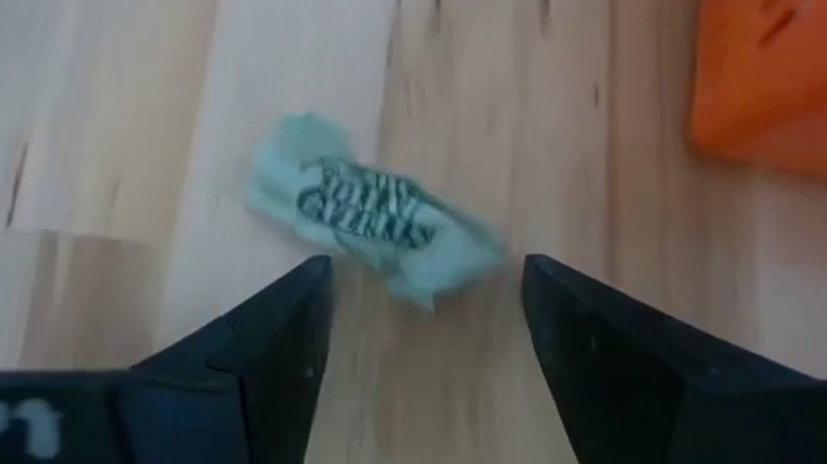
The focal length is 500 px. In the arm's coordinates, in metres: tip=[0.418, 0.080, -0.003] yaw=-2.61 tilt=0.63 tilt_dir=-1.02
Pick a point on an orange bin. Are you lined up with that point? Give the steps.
Orange bin: at (795, 47)
Going straight down, the gripper lands at: (432, 278)
Offset right in the picture ≈ 0.053 m
Offset up in the picture ≈ 0.029 m
Picture right, in the arm's axes = (cos(yaw), sin(yaw)) = (cos(-2.61), sin(-2.61)) = (-0.862, -0.507)
Picture up, in the arm's axes = (-sin(yaw), cos(yaw)) = (0.507, -0.862)
Move = offset right * picture right + offset up * picture up = 0.053 * (-0.862, -0.507) + 0.029 * (0.507, -0.862) = (-0.031, -0.052) m
Goal = tip + move = (0.418, 0.080) + (-0.031, -0.052) = (0.387, 0.028) m
Distance to move = sqrt((-0.031)^2 + (-0.052)^2) = 0.061 m
Lined up (within 0.02 m)? 0.061 >= 0.02, so no
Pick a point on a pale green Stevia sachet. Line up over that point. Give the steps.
Pale green Stevia sachet: at (370, 229)
Going straight down, the gripper lands at: (432, 278)
Offset right in the picture ≈ -0.013 m
Offset up in the picture ≈ 0.009 m
Picture right, in the arm's axes = (cos(yaw), sin(yaw)) = (cos(-2.61), sin(-2.61)) = (-0.862, -0.507)
Picture up, in the arm's axes = (-sin(yaw), cos(yaw)) = (0.507, -0.862)
Move = offset right * picture right + offset up * picture up = -0.013 * (-0.862, -0.507) + 0.009 * (0.507, -0.862) = (0.016, -0.001) m
Goal = tip + move = (0.418, 0.080) + (0.016, -0.001) = (0.434, 0.079) m
Distance to move = sqrt(0.016^2 + (-0.001)^2) = 0.016 m
Already lined up (within 0.02 m)? 0.016 < 0.02, so yes
